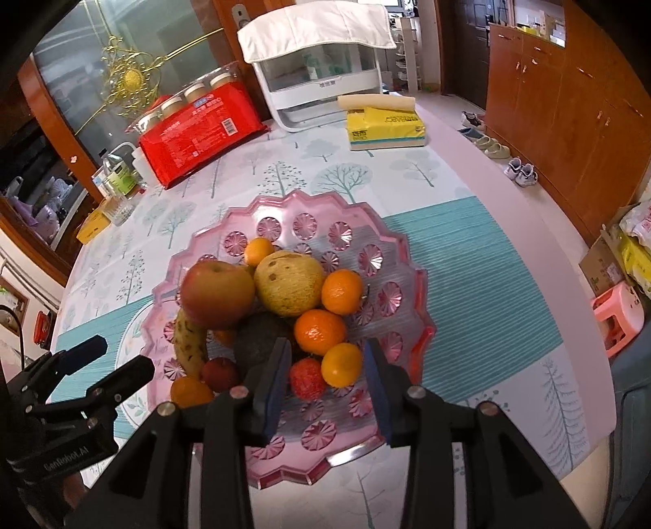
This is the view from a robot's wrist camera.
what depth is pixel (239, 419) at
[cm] I'd estimate 6.7 cm.
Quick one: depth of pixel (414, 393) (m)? It's about 0.076 m away.
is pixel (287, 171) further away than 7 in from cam yes
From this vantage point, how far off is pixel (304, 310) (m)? Depth: 0.211 m.
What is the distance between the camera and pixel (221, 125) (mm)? Pixel (221, 125) sits about 456 mm away.
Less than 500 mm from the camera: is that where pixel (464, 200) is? yes
